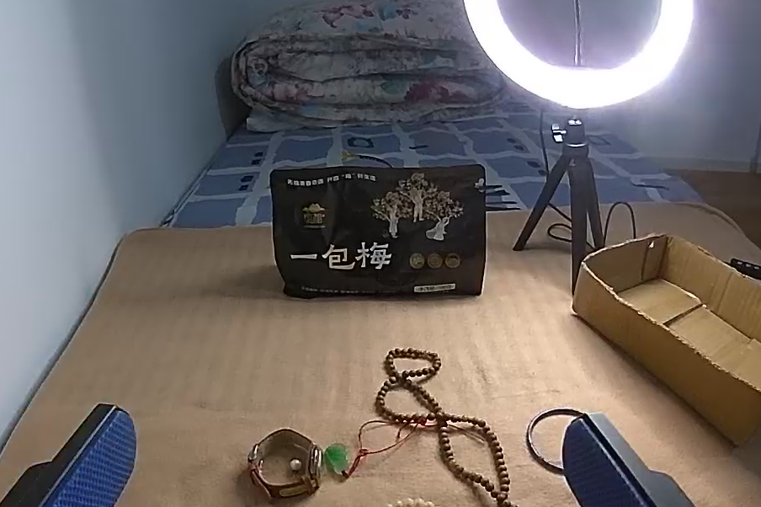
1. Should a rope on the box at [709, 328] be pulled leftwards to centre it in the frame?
yes
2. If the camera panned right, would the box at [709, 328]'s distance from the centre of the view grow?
no
